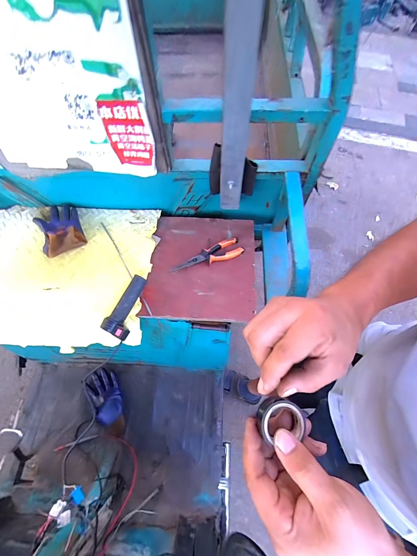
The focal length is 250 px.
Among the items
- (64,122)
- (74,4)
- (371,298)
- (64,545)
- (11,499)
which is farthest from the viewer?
(11,499)

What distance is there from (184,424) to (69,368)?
481mm

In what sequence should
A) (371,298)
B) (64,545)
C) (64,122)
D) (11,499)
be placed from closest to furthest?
(371,298) → (64,122) → (64,545) → (11,499)

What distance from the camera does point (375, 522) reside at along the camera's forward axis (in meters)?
0.194

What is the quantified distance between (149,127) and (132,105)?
0.156 ft

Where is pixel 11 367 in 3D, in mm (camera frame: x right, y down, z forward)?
(-986, 452, 1243)

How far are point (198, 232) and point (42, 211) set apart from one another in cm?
45.2

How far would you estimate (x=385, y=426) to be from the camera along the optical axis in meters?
0.315

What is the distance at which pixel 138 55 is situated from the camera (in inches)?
14.88

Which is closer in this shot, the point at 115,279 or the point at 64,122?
the point at 64,122

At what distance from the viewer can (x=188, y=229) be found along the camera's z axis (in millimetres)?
698

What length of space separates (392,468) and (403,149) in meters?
2.722

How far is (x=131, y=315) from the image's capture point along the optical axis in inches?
23.21

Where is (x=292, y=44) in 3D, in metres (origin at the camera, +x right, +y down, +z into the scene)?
(0.281, -0.784, 0.831)

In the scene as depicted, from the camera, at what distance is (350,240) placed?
169.7 cm

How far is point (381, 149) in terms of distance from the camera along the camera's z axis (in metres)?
2.143

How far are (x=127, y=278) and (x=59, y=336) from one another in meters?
0.215

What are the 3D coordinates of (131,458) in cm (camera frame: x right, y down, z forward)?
(-24.9, 58.3, 79.8)

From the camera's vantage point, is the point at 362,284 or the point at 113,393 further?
the point at 113,393

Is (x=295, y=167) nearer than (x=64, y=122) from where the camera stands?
No

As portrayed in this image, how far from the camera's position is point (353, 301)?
27.6cm

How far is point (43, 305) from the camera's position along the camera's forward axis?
2.037 feet

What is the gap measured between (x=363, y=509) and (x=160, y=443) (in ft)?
2.539
